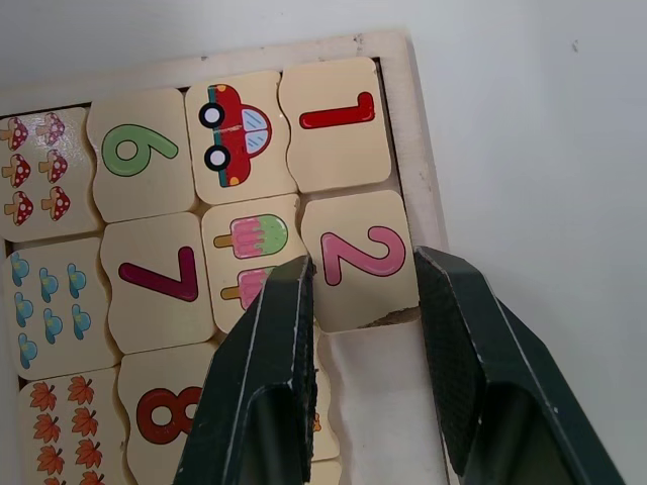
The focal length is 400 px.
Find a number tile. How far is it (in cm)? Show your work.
Position in the image: (137, 135)
Edges: (131, 93), (147, 216)
Size in pixels = √((147 − 131)² + (216 − 93)²) = 124 px
Real size ≈ 3.5 cm
Distance from the camera = focal length × real size / size in pixels = 400 × 3.5 / 124 = 11.3 cm
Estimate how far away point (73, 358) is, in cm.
10.7
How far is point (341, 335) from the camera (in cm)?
10.6
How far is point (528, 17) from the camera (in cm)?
11.0
